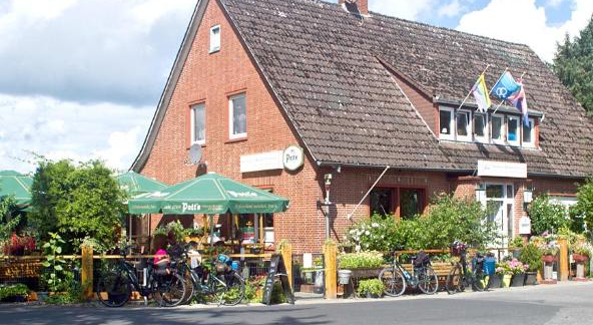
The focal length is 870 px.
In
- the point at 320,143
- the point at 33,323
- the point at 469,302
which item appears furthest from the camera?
the point at 320,143

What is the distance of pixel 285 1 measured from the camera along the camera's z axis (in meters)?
29.3

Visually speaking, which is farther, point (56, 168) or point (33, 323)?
point (56, 168)

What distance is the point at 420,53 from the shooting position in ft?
101

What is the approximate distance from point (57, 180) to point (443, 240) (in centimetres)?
952

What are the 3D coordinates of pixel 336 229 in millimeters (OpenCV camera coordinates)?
(1054, 1771, 23218)

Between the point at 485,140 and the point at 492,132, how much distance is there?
618mm

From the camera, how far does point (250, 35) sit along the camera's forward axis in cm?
2617

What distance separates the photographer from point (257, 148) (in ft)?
83.0

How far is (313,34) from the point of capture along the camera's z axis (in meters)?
28.3

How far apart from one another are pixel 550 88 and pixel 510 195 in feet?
29.4

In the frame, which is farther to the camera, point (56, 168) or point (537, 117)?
point (537, 117)

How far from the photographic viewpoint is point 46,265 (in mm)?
19180

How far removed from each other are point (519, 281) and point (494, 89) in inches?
263

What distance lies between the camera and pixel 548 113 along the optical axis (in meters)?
32.9

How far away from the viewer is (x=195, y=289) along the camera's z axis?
18363 millimetres

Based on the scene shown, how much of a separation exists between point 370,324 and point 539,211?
591 inches

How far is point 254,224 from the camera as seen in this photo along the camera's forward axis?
83.4 feet

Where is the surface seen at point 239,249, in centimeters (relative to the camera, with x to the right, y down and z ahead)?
(-154, 236, 2384)

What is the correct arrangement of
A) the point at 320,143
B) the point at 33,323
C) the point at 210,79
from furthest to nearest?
the point at 210,79, the point at 320,143, the point at 33,323

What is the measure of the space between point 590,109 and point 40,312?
42.4 m

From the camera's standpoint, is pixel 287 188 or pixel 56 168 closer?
pixel 56 168

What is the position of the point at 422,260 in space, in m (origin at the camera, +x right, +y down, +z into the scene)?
(2.97, 2.31, 20.60)
